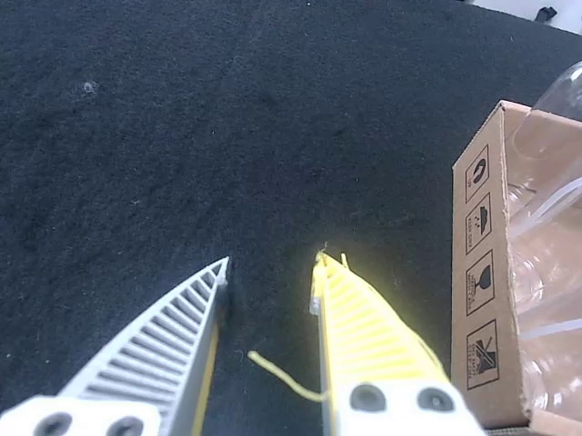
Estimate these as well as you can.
In camera coordinates, the point at (366, 154) has a depth of 22.3 cm.
The depth of the point at (26, 197) is 19.2 cm.
In camera coordinates, the point at (79, 361) has a depth of 15.3 cm.
